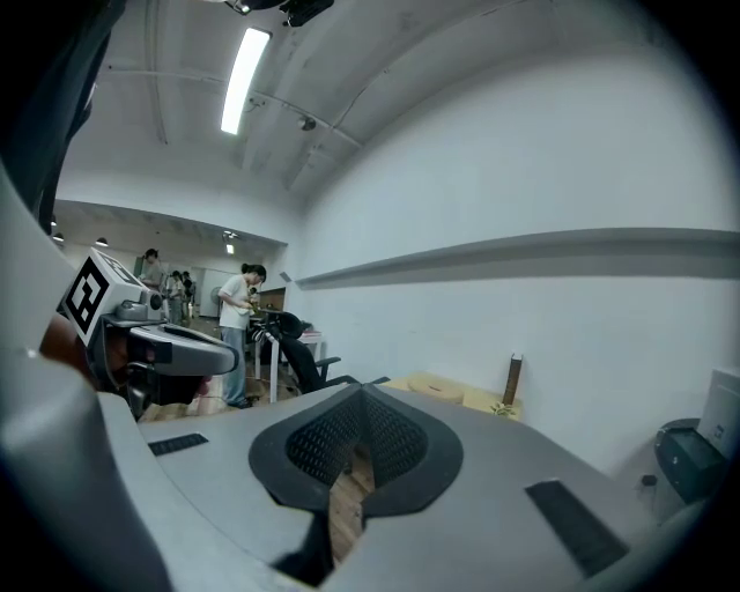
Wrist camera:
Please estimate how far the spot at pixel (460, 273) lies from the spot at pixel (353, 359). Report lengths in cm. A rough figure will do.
118 cm
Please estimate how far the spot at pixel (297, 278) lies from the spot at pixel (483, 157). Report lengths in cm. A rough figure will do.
264 cm
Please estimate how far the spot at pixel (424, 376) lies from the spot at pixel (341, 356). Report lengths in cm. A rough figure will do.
101 cm
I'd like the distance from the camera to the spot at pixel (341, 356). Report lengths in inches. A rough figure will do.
69 in
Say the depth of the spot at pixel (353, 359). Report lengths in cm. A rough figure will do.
160 cm
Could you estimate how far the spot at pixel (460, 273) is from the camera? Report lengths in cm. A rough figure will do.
97 cm
